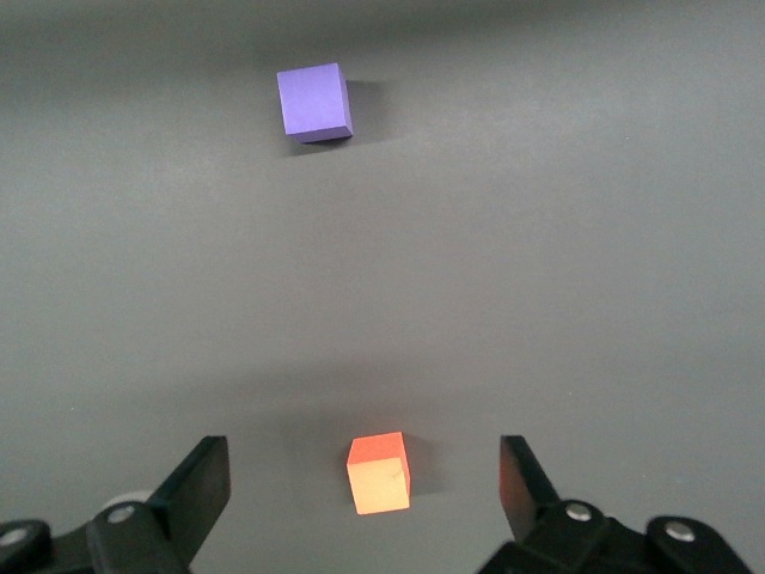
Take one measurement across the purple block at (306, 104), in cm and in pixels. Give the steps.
True size ~ 6.4 cm
Edge pixels: (283, 108), (346, 99)
Size in the image = sqrt((346 - 283)**2 + (108 - 99)**2) = 64 px
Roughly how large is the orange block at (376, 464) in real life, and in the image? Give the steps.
True size ~ 8.4 cm
Edge pixels: (373, 435), (383, 511)
Size in the image = sqrt((383 - 373)**2 + (511 - 435)**2) = 77 px
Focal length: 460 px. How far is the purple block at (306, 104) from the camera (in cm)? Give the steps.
Distance = focal length * true size / size in the image = 460 * 6.4 / 64 = 46.0 cm
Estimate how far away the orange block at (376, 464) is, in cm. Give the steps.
Distance = focal length * true size / size in the image = 460 * 8.4 / 77 = 50.2 cm
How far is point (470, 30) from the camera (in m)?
0.487
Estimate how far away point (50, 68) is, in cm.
51.6
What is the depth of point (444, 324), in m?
0.538
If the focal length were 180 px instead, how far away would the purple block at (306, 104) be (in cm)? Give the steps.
Distance = focal length * true size / size in the image = 180 * 6.4 / 64 = 18.0 cm
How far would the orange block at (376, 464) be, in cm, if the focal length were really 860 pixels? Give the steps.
Distance = focal length * true size / size in the image = 860 * 8.4 / 77 = 93.8 cm
